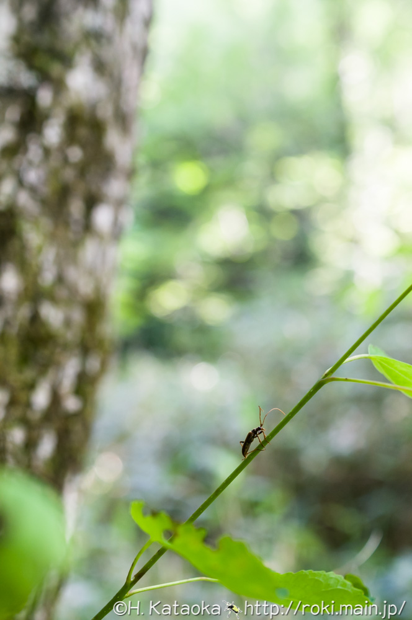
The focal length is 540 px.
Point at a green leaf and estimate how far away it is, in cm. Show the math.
Location: (248, 566)
Opposite edges: (133, 516), (363, 604)
Apparent span = √((363 - 133)² + (604 - 516)²) = 246 px
Real span ≈ 8.0 cm
Depth = focal length · real span / apparent span = 540 · 8.0 / 246 = 17.6 cm
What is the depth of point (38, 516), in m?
0.139
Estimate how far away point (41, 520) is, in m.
0.138
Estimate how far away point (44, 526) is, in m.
0.137
